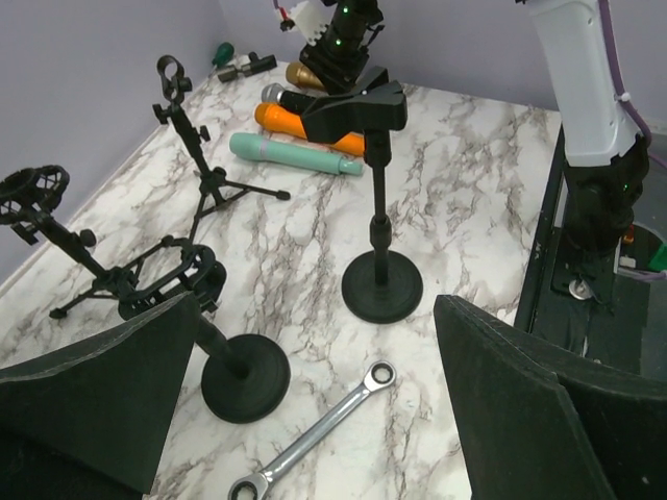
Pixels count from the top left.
To reach the stand at [383, 286], the hand has to go right.
The approach-axis offset between the TCP and the wrench is 4.9 inches.
To grasp the wrench, the jaws have to slide right.
